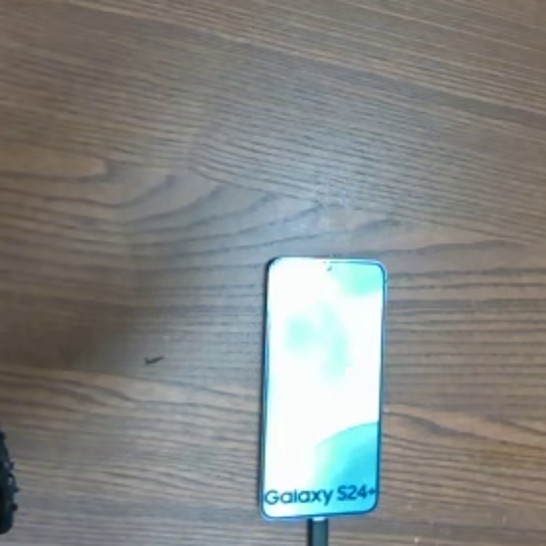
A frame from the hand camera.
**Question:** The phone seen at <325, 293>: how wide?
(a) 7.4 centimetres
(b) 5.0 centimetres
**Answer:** a

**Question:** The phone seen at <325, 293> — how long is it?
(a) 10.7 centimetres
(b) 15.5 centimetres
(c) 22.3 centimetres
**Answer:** b

